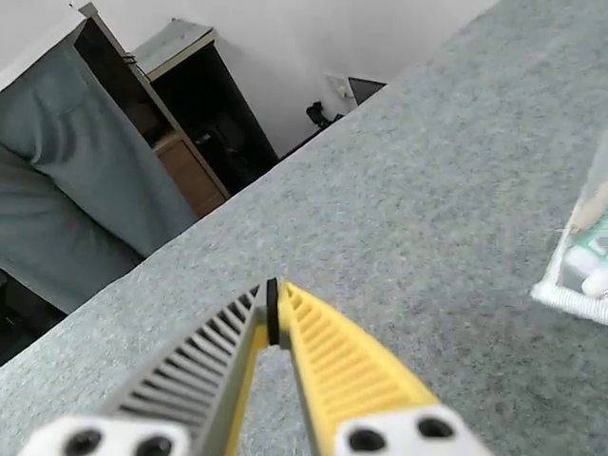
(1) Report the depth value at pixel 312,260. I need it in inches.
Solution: In this image, the depth of pixel 312,260 is roughly 14.0 inches.
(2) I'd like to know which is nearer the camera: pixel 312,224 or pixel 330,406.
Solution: Depth-wise, of pixel 312,224 and pixel 330,406, the nearer is pixel 330,406.
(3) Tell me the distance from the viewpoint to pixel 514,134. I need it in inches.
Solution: The depth of pixel 514,134 is 14.2 inches.
